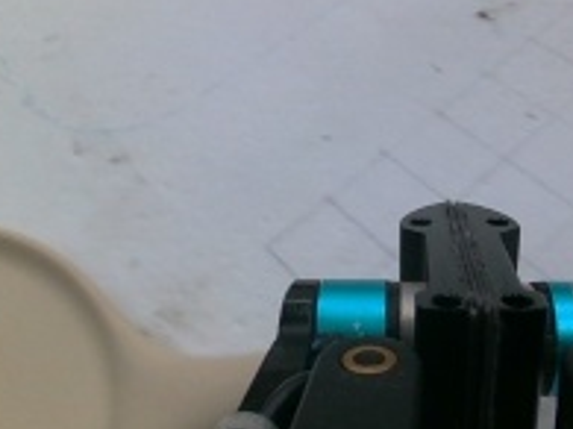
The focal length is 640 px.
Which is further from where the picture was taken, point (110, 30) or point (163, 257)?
point (110, 30)

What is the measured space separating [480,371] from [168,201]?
4.63 inches

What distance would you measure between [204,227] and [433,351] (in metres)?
0.103

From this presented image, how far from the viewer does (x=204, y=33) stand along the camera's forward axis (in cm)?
21.1

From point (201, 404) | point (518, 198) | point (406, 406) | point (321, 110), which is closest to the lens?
point (406, 406)

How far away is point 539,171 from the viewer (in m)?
0.152

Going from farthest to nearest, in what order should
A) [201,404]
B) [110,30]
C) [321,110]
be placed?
[110,30], [321,110], [201,404]

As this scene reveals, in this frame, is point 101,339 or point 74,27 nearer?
point 101,339

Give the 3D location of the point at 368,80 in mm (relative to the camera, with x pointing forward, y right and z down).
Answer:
(183, 24, -38)

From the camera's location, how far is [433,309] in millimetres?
69

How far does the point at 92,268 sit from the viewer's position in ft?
0.541

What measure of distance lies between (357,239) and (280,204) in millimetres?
23

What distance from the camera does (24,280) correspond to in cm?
16.6

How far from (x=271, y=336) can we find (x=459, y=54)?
99 millimetres

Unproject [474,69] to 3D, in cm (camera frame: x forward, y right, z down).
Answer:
(17.7, 5.4, -4.2)

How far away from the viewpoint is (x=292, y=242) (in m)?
0.156

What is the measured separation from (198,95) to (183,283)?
64mm

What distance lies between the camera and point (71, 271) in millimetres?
164

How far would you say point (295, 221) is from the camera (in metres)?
0.159

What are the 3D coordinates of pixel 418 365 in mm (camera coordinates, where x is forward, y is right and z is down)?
(62, 13, 15)

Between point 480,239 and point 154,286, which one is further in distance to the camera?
point 154,286

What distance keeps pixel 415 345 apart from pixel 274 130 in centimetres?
11.6

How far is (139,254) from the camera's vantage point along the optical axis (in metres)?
0.164
